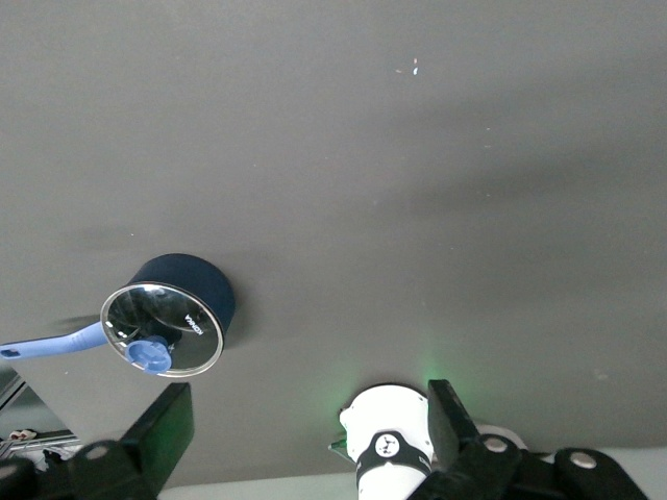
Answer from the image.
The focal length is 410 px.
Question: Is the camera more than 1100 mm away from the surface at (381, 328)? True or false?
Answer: False.

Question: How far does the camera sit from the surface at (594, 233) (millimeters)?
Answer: About 547 mm from the camera.

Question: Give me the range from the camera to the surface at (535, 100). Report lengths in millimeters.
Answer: About 464 mm from the camera.

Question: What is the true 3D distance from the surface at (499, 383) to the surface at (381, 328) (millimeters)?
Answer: About 244 mm.

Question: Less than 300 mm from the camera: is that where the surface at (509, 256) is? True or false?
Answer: False.

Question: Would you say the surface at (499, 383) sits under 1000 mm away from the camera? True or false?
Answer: True.

